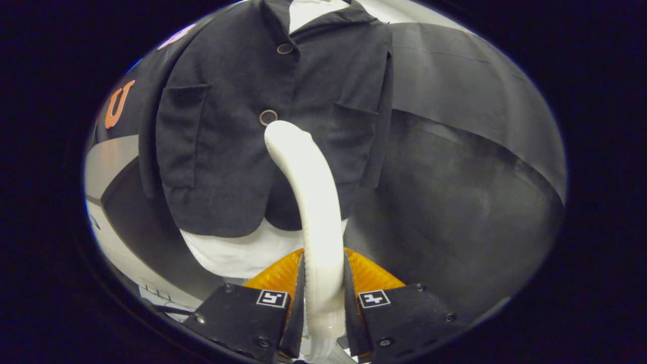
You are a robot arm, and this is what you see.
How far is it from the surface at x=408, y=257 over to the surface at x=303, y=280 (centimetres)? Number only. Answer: 56.2
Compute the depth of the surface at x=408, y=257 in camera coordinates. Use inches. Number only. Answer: 19.2
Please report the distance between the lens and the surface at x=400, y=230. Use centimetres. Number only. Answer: 51.8
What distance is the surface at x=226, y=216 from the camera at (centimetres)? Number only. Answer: 16.5
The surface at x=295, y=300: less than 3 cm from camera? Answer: no
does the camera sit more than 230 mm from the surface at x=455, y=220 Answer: yes
